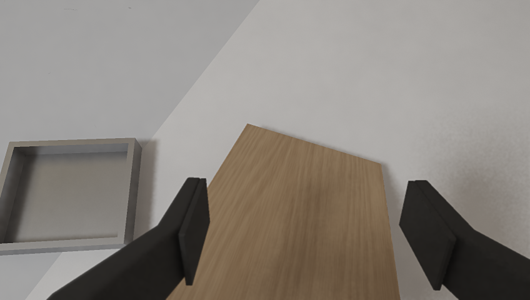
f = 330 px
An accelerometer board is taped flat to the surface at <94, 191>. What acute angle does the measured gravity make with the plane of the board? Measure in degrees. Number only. 90
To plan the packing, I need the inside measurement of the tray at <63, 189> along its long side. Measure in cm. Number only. 7.2
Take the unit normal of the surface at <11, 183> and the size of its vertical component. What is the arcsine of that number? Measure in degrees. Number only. 0
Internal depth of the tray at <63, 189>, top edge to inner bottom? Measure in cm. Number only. 1.3
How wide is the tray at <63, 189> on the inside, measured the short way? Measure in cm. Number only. 6.2
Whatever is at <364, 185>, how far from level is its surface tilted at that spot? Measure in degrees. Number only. 33
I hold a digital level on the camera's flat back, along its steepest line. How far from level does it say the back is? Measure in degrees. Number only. 25
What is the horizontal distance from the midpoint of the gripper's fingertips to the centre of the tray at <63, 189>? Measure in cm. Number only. 13.6
